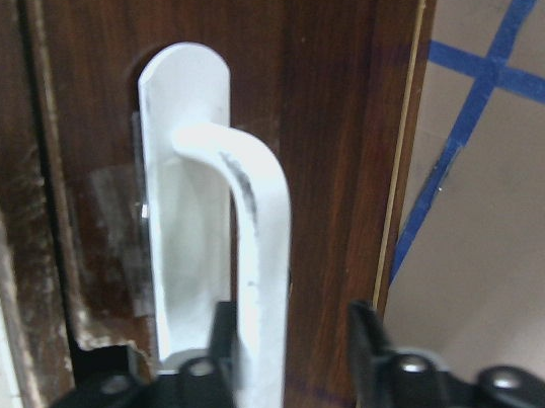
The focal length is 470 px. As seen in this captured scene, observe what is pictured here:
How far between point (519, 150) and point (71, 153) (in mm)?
194

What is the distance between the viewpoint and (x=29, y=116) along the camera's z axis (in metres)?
0.105

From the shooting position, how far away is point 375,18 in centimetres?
19.7

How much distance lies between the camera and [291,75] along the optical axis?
16.8 centimetres

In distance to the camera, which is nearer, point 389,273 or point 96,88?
point 96,88

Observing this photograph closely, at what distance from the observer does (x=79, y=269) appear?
12.4cm

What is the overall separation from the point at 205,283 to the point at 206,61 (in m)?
0.068

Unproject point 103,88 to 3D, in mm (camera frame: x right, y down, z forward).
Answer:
(-41, -28, 114)

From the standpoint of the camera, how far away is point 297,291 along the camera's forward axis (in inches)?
8.51

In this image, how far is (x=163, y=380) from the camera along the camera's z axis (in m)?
0.107

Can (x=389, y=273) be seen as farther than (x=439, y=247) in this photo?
Yes

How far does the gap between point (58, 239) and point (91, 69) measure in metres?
0.043

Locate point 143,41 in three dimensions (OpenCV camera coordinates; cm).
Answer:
(-3.2, -4.1, 11.9)

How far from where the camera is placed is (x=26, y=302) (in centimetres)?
11.7

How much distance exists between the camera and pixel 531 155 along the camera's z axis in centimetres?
21.7

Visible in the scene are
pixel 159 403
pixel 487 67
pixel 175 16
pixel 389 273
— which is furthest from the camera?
pixel 389 273

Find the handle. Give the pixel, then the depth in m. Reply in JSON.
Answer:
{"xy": [258, 251], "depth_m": 0.117}

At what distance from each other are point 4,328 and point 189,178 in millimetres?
62
